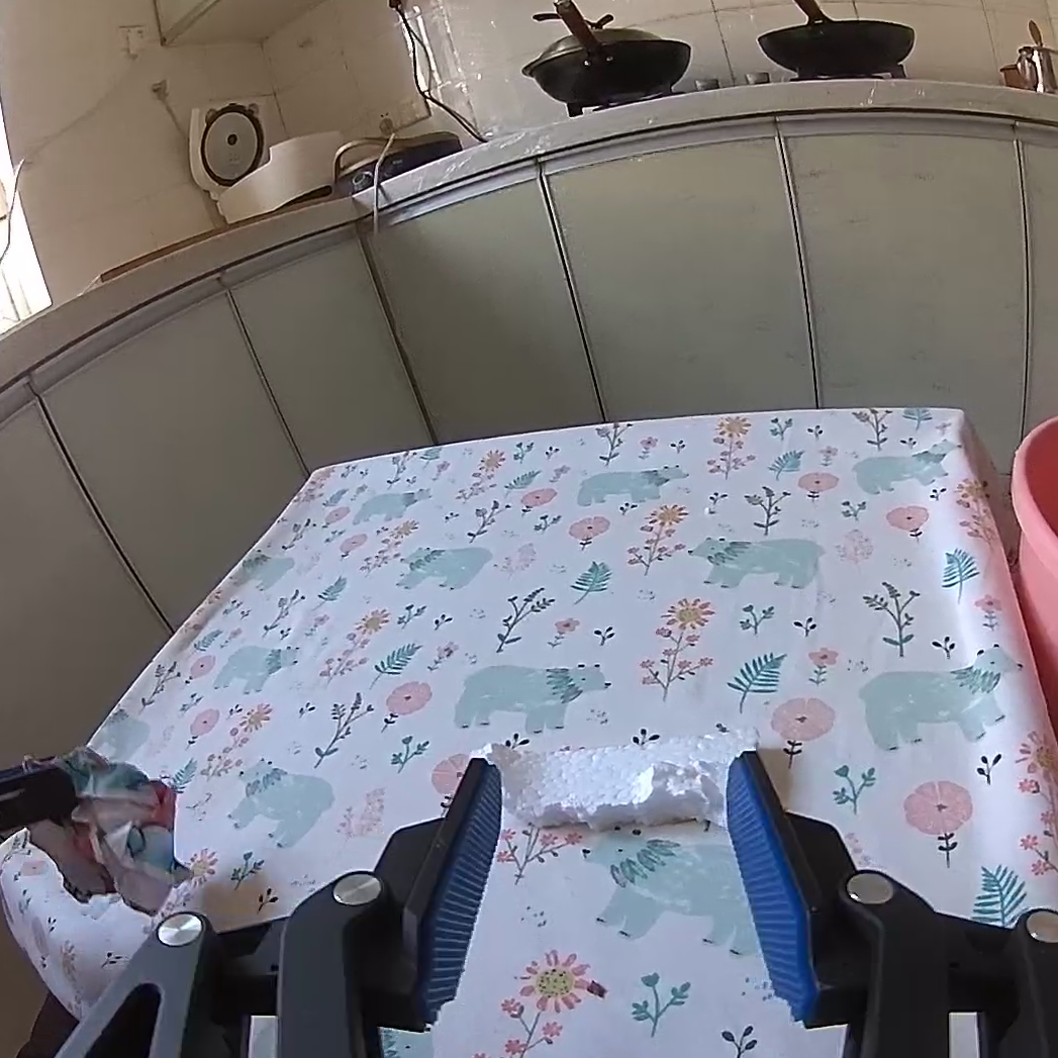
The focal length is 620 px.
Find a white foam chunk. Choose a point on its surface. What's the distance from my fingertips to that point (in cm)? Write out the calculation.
Where the fingertips would meet: pixel (618, 783), depth ≈ 12.9 cm
White foam chunk: pixel (610, 788), depth ≈ 20.3 cm
Forward = object depth − fingertip depth = 20.3 − 12.9 = 7.4 cm
Right of the fingertips ≈ -0.2 cm
Down from the fingertips ≈ 2.3 cm
Distance = √(forward² + right² + down²) = √(7.4² + (-0.2)² + 2.3²) = 7.8 cm
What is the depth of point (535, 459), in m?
0.430
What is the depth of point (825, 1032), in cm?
13.1
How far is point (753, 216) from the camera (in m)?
0.830
